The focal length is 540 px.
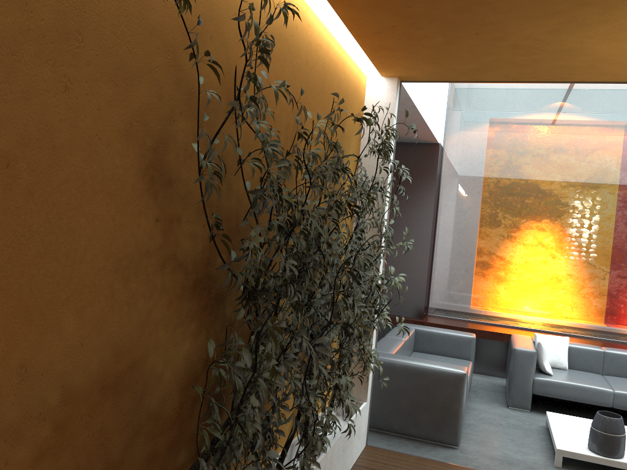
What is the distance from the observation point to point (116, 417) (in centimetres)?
177

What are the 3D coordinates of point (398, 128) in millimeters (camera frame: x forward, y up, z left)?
(6506, 1273, -1016)

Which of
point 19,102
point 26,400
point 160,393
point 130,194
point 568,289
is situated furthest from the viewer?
point 568,289

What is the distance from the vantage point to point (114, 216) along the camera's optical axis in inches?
65.4

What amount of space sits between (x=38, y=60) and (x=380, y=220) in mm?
3229

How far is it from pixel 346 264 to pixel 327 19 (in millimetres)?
6865

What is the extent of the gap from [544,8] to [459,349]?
4.29m

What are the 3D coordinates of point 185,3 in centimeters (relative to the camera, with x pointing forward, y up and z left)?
(139, 59, 33)

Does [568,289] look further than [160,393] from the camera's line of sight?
Yes

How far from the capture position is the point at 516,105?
7442 mm

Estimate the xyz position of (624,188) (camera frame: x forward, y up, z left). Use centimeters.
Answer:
(702, 61, -402)

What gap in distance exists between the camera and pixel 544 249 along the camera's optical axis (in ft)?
24.0

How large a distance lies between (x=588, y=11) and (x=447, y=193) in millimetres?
5020

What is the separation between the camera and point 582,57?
11.3ft

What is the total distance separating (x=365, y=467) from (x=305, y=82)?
2.81 m

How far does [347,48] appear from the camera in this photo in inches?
320

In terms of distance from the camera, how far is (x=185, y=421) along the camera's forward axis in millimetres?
2180

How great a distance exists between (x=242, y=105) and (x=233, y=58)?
12.9 inches

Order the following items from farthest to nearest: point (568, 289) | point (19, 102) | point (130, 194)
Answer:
1. point (568, 289)
2. point (130, 194)
3. point (19, 102)

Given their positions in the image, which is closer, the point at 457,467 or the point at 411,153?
the point at 457,467

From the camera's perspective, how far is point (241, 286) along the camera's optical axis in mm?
2101

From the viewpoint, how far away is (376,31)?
10.9ft

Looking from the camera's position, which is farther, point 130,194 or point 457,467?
point 457,467
